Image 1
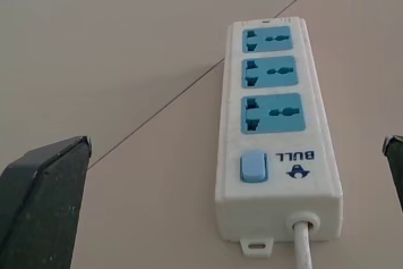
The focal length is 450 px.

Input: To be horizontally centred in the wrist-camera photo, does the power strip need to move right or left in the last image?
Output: Left.
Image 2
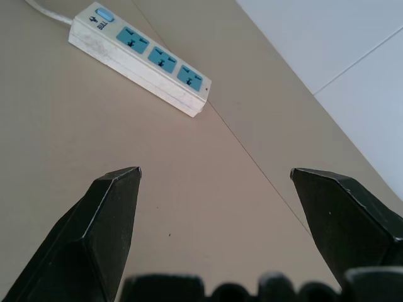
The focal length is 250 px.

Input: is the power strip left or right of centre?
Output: Left.
